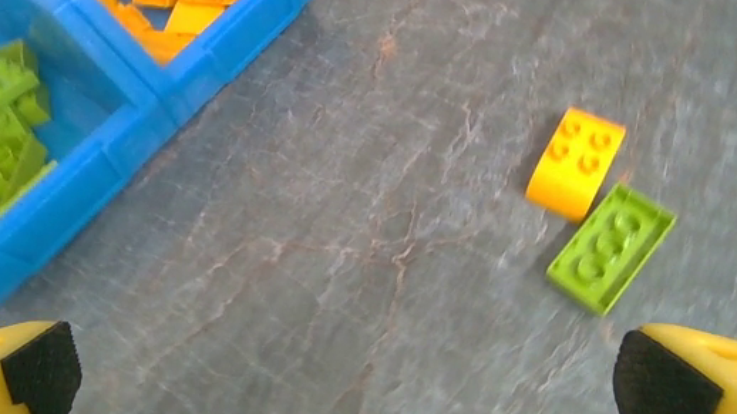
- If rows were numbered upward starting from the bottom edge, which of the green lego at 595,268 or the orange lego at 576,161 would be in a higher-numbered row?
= the orange lego
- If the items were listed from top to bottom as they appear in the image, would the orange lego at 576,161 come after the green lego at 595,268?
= no
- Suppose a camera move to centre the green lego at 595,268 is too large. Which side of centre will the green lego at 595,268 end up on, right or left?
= left
